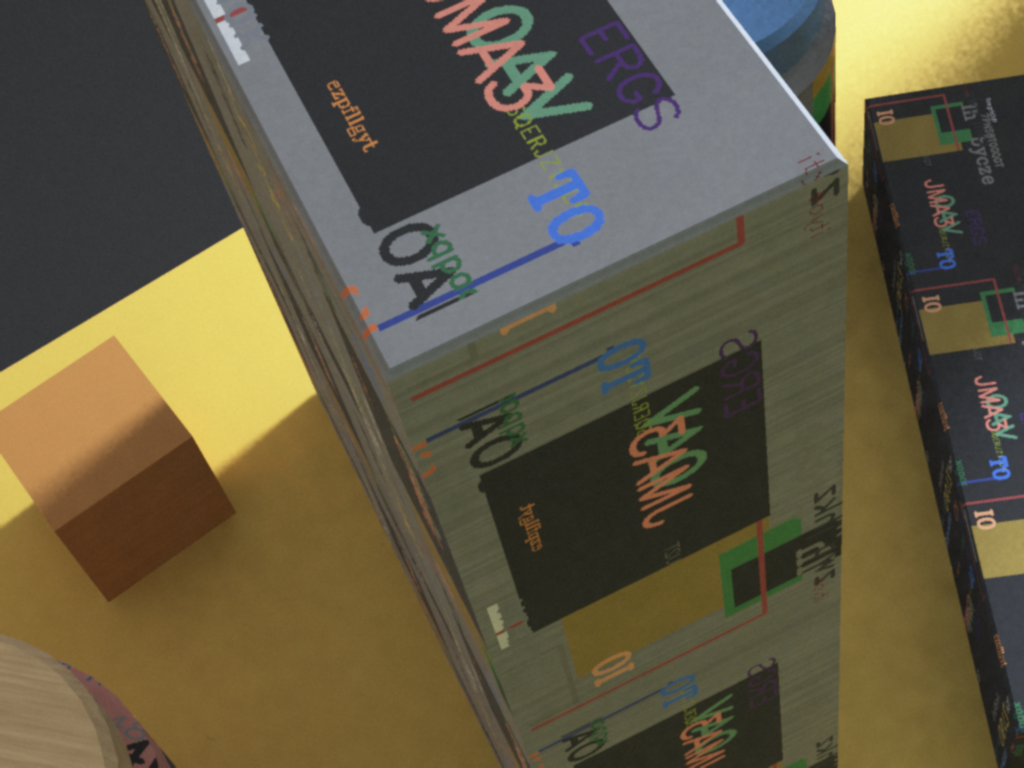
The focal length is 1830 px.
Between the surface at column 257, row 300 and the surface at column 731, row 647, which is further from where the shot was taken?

the surface at column 257, row 300

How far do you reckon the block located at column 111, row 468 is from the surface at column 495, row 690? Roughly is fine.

23 cm

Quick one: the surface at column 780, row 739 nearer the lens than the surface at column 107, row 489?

yes

